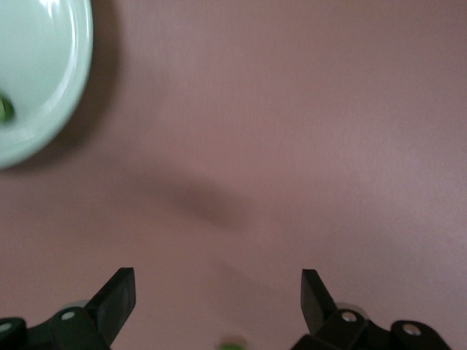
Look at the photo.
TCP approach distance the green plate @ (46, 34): 2 in.
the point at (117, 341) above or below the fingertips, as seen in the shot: Below.
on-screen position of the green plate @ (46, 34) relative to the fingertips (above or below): Above.
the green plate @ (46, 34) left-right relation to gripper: Left.
